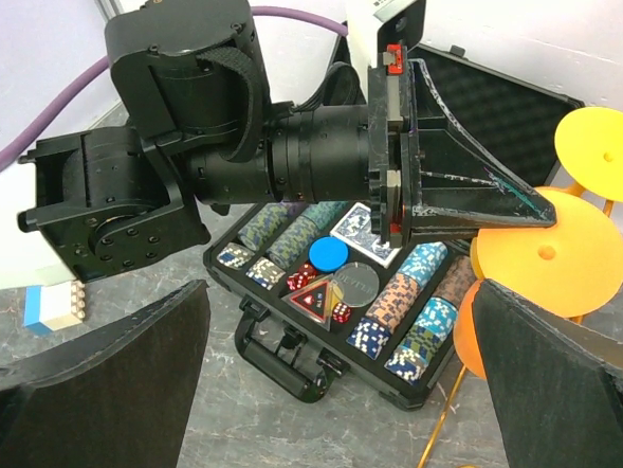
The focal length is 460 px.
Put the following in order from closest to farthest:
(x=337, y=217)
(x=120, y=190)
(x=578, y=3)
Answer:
1. (x=120, y=190)
2. (x=578, y=3)
3. (x=337, y=217)

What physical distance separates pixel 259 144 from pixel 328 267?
0.34 meters

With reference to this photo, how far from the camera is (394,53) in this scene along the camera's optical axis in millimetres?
254

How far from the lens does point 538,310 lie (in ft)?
0.36

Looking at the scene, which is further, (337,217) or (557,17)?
(337,217)

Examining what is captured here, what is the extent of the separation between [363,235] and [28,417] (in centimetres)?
54.4

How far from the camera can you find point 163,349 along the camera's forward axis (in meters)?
0.11

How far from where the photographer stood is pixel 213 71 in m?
0.20

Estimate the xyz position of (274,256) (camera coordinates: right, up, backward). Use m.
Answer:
(-0.046, -0.029, -0.588)

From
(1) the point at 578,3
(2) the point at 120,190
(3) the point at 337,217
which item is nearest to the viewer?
(2) the point at 120,190

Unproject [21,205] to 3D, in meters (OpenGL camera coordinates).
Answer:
(-0.148, 0.014, -0.245)

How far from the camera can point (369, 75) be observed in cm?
25.3

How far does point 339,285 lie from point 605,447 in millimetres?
493

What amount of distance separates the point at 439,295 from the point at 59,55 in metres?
0.78

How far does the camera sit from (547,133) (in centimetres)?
51.5

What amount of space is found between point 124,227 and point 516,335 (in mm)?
204

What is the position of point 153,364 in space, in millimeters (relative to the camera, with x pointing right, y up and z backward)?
(-36, -30, -108)

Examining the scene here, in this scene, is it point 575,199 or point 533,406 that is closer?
point 533,406

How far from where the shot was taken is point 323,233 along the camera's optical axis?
60.8 centimetres

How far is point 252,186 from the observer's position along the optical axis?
263 millimetres

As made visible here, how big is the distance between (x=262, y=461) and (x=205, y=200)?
36.0cm

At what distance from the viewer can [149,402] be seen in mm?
105
